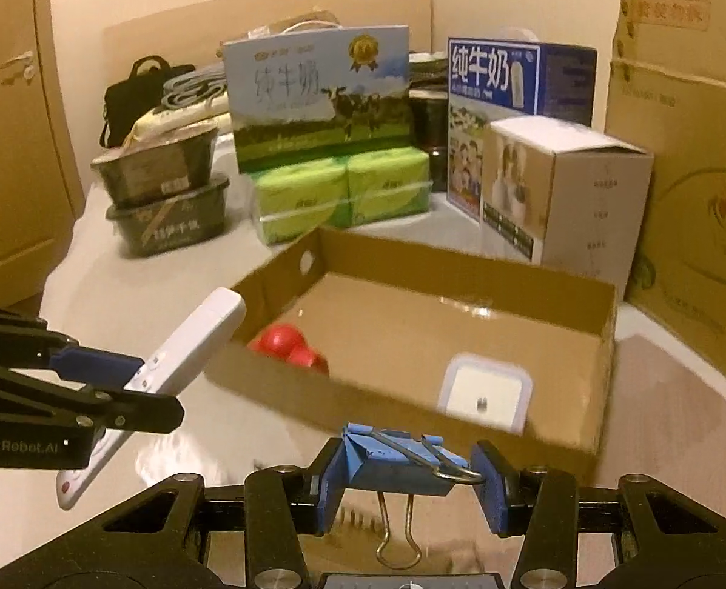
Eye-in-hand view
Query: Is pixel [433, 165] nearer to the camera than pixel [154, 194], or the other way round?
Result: Pixel [154, 194]
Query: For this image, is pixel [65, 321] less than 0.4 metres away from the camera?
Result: No
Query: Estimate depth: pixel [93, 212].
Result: 0.914 metres
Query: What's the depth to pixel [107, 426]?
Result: 0.144 metres
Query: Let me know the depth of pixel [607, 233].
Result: 0.405 metres
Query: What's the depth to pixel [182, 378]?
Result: 0.202 metres
